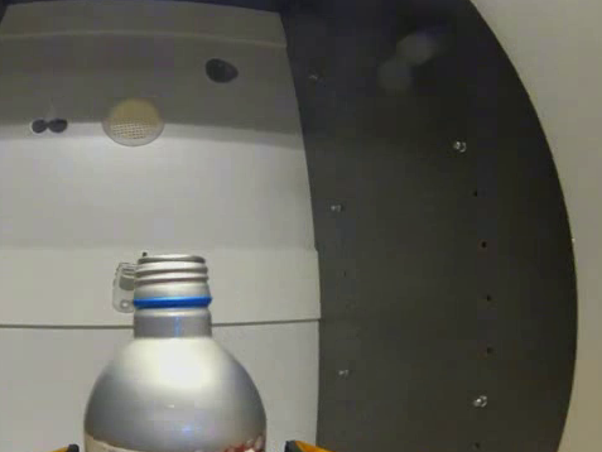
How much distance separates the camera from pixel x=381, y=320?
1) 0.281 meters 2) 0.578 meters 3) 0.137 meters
1)
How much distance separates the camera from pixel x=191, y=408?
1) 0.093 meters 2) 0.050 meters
1)
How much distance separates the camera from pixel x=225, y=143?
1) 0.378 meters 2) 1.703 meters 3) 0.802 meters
1)
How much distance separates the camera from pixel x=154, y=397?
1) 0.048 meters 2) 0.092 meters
2)
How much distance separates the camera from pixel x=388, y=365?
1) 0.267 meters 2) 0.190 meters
1)
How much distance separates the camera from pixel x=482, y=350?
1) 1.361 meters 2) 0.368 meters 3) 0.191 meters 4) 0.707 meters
3)
